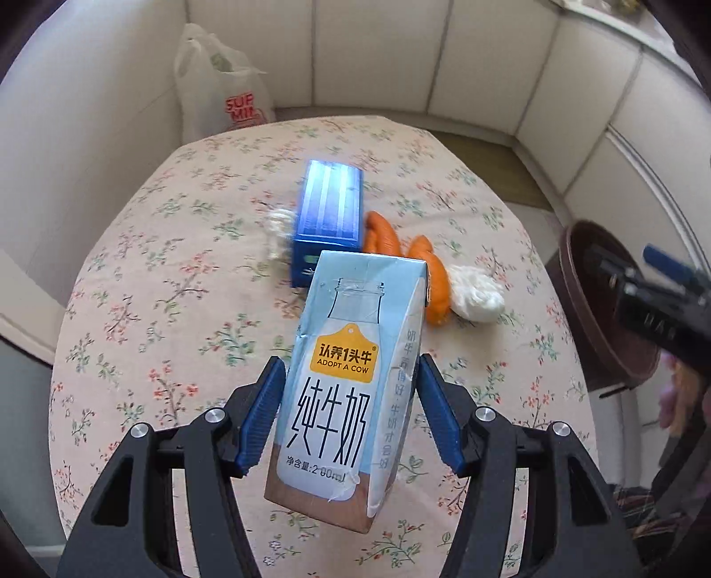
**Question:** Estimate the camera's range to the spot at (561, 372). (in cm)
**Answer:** That's 21.4 centimeters.

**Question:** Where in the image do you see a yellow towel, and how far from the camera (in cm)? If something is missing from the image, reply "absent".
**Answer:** absent

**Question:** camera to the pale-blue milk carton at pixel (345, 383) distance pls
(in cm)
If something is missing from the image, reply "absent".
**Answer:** 9.9 centimeters.

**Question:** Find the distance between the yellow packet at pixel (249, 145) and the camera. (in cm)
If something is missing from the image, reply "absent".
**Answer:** absent

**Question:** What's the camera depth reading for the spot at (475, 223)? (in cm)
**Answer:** About 30.1 centimeters.

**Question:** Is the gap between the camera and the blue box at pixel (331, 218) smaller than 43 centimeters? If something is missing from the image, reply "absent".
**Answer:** Yes

